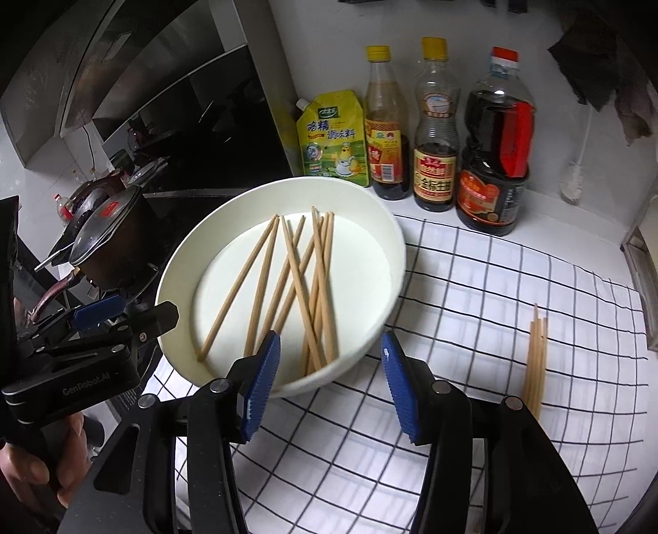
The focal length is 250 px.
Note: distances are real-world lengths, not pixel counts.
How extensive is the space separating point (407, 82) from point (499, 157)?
0.16 m

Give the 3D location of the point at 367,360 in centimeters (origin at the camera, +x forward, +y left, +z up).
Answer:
(24.7, -3.8, -8.1)

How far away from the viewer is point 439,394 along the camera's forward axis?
71 mm

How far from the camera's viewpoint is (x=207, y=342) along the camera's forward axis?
0.26 metres

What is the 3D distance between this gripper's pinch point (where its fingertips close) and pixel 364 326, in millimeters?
120

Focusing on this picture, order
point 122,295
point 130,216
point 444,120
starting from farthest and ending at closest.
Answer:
point 122,295
point 130,216
point 444,120

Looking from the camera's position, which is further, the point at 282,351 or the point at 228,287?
the point at 228,287

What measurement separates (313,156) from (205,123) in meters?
0.24

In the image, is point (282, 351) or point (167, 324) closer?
point (167, 324)

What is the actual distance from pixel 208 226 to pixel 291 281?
0.15m

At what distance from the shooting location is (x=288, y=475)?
0.19m

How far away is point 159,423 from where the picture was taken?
0.06 meters

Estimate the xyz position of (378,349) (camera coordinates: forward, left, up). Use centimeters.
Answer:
(25.1, -4.9, -7.1)

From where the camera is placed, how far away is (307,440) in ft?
0.68

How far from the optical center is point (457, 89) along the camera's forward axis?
0.21 metres

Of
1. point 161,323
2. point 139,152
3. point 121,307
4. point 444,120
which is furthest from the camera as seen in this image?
point 139,152

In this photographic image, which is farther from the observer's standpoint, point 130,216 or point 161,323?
point 130,216

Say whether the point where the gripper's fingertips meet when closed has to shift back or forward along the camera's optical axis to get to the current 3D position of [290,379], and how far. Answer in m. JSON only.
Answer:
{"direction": "forward", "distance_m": 0.096}

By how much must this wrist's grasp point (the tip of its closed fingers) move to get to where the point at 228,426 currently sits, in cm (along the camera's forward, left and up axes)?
(-6.6, 3.2, -0.8)

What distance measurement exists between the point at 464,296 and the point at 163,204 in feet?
2.54

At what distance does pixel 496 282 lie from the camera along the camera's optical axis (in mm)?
261

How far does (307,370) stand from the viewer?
225 mm

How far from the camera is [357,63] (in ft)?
0.91

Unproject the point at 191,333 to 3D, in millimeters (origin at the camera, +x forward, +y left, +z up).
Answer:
(278, 173, -66)

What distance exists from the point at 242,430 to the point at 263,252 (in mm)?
291

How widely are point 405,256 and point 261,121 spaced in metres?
0.33

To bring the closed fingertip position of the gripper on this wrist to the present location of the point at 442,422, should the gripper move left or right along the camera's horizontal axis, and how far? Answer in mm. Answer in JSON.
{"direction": "right", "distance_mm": 31}
